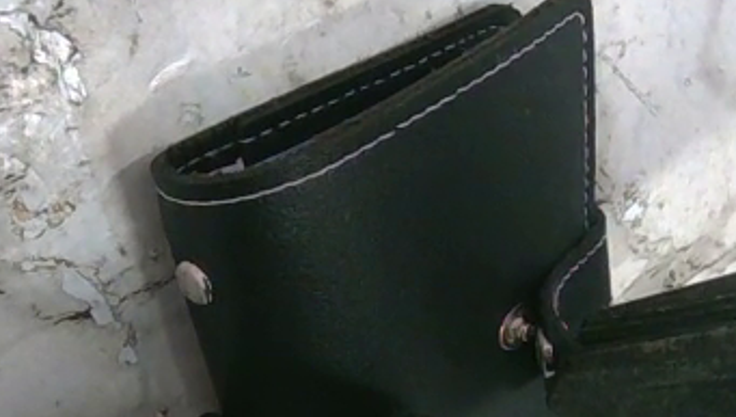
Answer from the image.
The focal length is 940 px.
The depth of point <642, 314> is 15 cm.
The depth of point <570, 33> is 15 cm.
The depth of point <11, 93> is 11 cm.
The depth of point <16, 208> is 12 cm.
